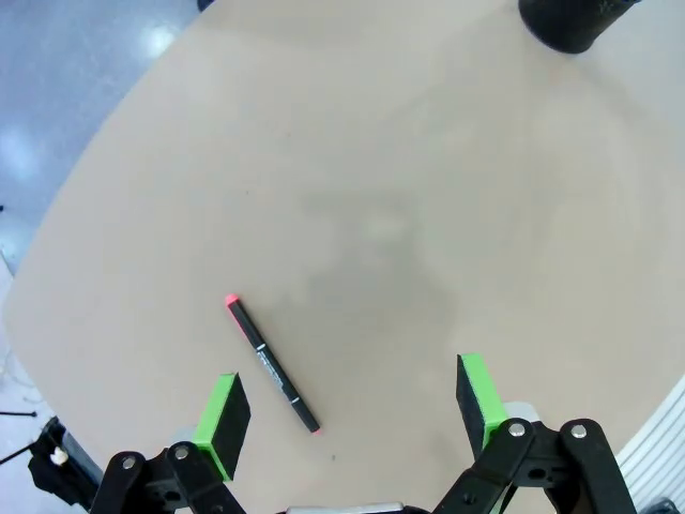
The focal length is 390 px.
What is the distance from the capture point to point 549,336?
29.4cm

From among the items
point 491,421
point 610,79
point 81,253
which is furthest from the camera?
point 81,253

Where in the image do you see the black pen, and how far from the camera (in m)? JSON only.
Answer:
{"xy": [273, 365], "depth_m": 0.307}

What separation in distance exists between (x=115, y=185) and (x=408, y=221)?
27.3 cm

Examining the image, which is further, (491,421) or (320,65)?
(320,65)

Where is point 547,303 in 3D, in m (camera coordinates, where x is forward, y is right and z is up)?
(0.293, 0.168, -0.030)

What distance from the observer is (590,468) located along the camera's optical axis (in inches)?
2.99

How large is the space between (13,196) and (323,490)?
2.014 meters

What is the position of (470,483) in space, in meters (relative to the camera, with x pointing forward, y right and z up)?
(0.081, 0.030, -0.053)

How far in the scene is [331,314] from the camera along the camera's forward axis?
30.9 cm

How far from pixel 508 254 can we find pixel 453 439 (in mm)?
165

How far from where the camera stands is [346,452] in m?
0.316

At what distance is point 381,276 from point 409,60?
18.2 centimetres

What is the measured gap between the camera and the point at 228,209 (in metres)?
0.311

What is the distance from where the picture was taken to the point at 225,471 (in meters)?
0.114

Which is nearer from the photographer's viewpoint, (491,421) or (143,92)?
(491,421)

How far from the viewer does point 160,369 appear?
0.328m

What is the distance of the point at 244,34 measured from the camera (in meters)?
0.300
